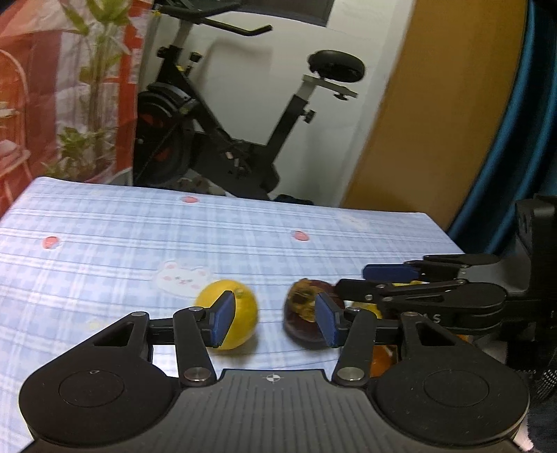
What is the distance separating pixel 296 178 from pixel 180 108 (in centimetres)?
61.1

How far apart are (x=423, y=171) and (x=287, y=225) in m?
0.383

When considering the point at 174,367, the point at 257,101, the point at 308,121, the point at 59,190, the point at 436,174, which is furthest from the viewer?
the point at 257,101

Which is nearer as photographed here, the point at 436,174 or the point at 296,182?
the point at 436,174

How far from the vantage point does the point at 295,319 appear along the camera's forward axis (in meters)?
0.201

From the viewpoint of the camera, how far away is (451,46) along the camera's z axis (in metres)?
0.345

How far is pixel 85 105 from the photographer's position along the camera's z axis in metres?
0.541

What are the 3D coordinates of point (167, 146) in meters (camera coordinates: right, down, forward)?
(-0.444, -0.355, 0.940)

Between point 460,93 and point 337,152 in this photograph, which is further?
point 337,152

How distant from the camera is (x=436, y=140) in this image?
47.0 cm

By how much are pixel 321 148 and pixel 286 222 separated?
84.4 cm

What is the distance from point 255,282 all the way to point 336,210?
23.5 cm

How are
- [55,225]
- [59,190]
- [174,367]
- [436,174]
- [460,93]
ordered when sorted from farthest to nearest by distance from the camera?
[436,174] > [460,93] > [59,190] > [55,225] > [174,367]

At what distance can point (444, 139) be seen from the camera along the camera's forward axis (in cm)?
46.2

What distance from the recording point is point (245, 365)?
19.0 cm

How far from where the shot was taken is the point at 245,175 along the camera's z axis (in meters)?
0.956

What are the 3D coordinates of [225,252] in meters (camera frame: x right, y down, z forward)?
(-0.059, 0.020, 0.288)

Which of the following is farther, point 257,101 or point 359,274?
point 257,101

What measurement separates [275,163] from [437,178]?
769 mm

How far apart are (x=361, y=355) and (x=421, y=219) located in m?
0.546

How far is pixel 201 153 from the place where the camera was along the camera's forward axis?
37.88 inches

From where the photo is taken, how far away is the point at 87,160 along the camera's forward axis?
2.158ft

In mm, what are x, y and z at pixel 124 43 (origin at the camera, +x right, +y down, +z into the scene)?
(-495, -616, 549)
